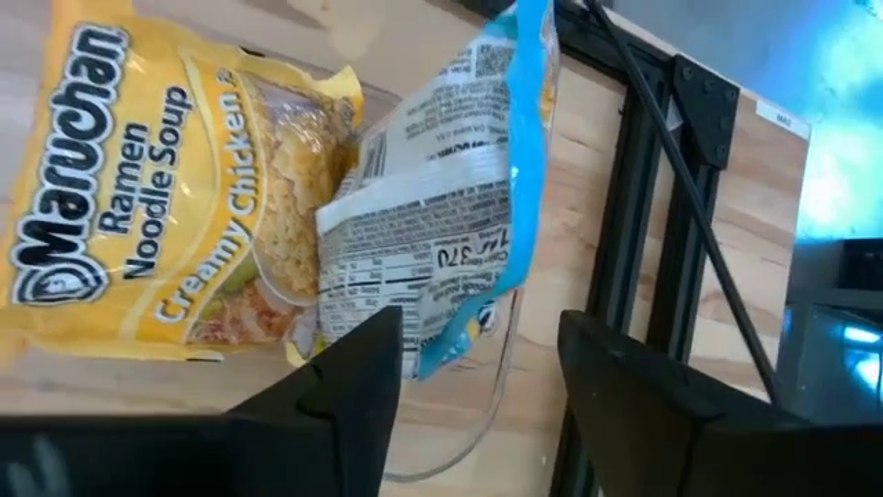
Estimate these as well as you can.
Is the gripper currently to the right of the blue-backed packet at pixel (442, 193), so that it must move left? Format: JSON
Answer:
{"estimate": true}
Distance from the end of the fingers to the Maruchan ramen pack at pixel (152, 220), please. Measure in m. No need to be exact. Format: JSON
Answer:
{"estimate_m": 0.12}
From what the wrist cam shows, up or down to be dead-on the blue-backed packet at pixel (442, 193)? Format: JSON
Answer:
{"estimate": "up"}
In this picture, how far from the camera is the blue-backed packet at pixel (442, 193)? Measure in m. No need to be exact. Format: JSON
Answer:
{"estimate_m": 0.12}
